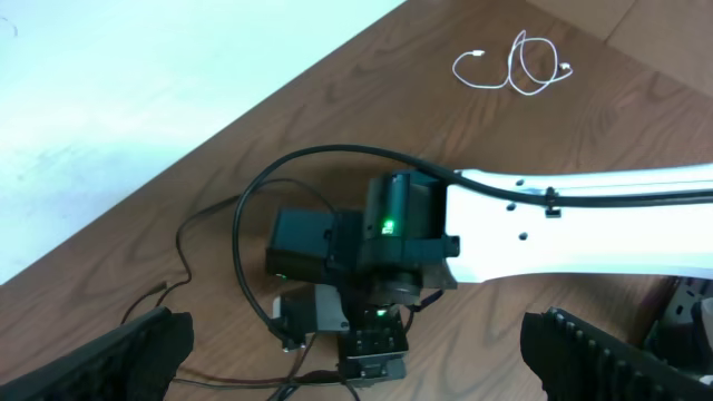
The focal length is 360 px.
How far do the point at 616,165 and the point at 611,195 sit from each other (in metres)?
0.570

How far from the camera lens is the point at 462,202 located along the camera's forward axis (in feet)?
0.751

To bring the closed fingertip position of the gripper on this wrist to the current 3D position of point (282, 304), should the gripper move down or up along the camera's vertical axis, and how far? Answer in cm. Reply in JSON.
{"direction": "down", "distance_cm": 7.4}

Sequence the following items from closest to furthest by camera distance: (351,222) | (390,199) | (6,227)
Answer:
(390,199) < (351,222) < (6,227)

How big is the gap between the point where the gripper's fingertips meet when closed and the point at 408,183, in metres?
0.163

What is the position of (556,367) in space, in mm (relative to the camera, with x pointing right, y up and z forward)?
(46, -38, 83)

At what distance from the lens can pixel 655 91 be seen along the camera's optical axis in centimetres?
74.6

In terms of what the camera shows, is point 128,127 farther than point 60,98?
Yes

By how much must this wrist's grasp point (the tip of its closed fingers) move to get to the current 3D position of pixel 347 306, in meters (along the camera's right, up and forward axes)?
(-0.011, -0.070, 0.260)

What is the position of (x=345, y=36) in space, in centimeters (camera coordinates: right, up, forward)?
(-2.8, 35.5, 77.8)

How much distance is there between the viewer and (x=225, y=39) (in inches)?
22.02

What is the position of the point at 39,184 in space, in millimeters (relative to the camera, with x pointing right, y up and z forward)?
(-432, 22, 485)

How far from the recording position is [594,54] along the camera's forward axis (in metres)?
0.792

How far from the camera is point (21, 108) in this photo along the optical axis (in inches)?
16.28

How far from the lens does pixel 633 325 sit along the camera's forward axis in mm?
533

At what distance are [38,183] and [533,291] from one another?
2.369ft

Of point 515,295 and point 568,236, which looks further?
point 515,295

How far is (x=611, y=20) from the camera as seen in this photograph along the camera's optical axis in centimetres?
77.6

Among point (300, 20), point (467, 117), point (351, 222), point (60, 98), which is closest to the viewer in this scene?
point (351, 222)

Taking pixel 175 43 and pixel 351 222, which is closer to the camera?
pixel 351 222

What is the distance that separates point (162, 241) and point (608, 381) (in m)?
0.626

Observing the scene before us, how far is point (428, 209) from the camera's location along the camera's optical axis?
241 millimetres

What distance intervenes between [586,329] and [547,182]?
0.161 metres

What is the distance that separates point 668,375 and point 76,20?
0.549 metres

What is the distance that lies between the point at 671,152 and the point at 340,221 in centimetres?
72.6

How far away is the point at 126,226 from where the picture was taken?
1.922ft

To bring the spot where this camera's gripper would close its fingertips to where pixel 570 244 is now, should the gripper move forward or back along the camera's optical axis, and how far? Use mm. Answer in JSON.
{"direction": "forward", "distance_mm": 111}
